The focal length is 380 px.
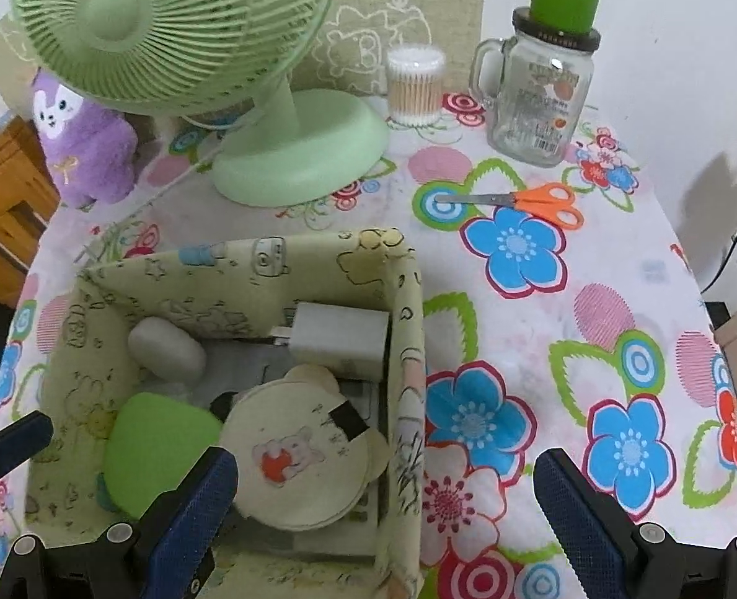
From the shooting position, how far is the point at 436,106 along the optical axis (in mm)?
348

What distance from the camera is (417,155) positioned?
1.104ft

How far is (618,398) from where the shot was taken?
0.694 ft

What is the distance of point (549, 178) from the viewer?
315 mm

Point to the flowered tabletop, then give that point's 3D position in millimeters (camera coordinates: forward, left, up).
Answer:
(605, 319), at (241, -173, -10)

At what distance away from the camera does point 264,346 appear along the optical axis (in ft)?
0.802

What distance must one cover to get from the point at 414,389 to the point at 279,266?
0.283 feet

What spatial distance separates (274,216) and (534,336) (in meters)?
0.226

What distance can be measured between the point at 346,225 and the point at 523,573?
275mm

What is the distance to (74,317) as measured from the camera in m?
0.172

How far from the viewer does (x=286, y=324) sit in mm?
217

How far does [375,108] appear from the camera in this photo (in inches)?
15.08

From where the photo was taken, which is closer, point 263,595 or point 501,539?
point 263,595

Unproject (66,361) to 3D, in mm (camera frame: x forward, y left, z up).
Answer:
(163, 171, -28)

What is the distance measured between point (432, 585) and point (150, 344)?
218 mm

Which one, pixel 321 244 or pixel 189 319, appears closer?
pixel 321 244

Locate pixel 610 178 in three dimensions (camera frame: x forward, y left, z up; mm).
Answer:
(314, -238, 130)

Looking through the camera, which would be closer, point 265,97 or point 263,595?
point 263,595
